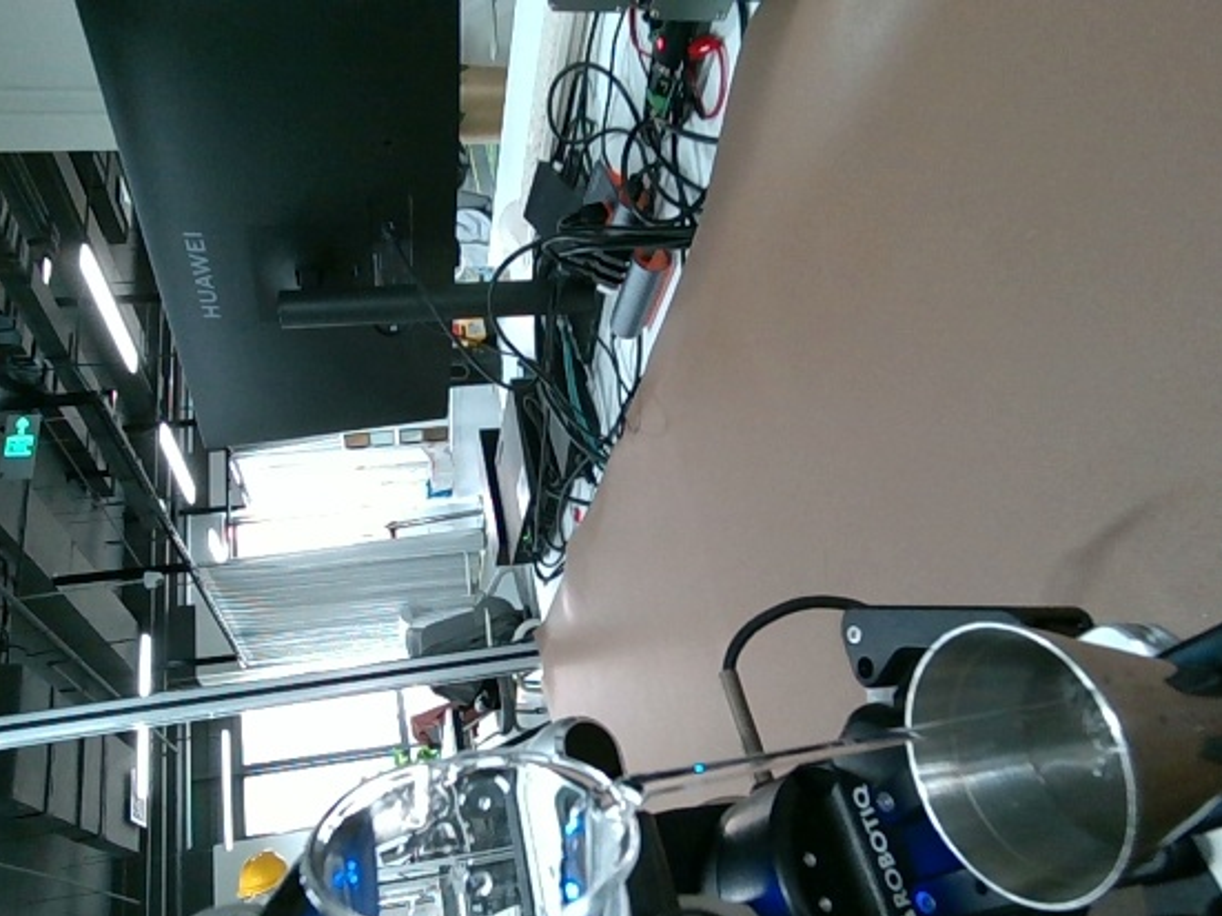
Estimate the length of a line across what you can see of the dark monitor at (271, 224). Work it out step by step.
Real size ~ 30.8 cm
Edge pixels: (140, 224), (453, 224)
Size in the image = 453 - 140 = 313 px
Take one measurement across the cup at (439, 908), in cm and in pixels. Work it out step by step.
Real size ~ 4.4 cm
Edge pixels: (318, 908), (628, 908)
Size in the image = 628 - 318 = 310 px
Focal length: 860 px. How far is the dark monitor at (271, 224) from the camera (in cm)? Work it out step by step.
Distance = focal length * real size / size in the image = 860 * 30.8 / 313 = 84.6 cm
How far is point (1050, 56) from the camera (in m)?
0.302
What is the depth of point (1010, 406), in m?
0.340
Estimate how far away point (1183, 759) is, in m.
0.168
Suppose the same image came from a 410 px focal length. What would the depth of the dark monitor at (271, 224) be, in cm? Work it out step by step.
Distance = focal length * real size / size in the image = 410 * 30.8 / 313 = 40.3 cm
